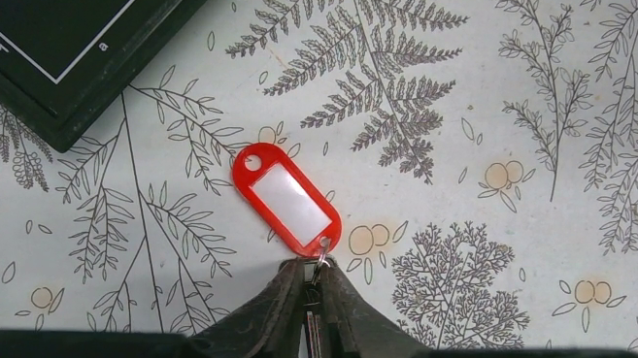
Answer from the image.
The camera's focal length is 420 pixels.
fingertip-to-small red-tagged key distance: 0.027 m.
